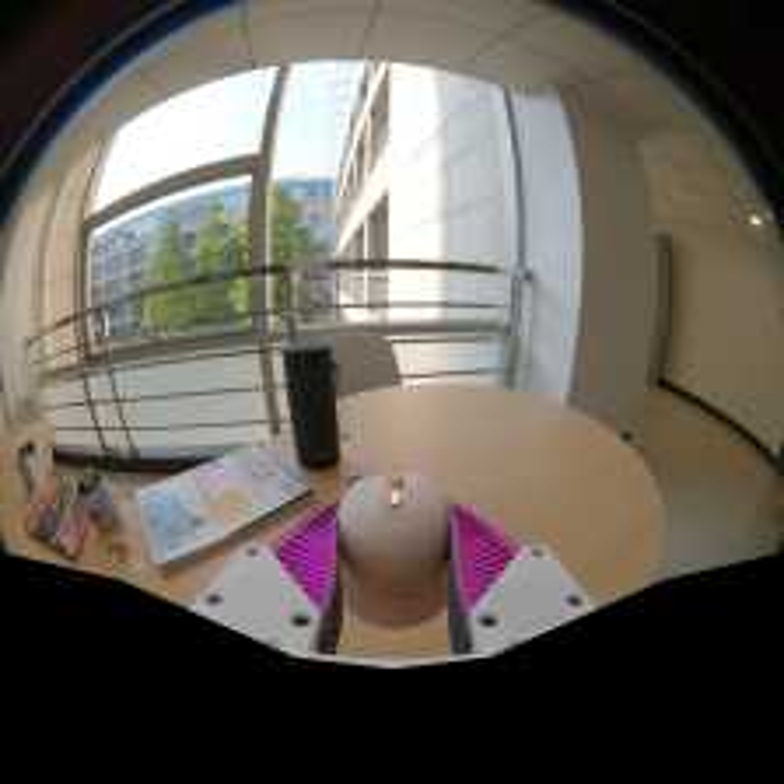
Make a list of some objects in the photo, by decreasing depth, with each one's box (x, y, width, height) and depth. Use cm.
1. white chair: [326, 332, 76, 64]; 124.7 cm
2. black bottle: [284, 343, 56, 126]; 45.7 cm
3. magazine: [136, 444, 176, 126]; 35.6 cm

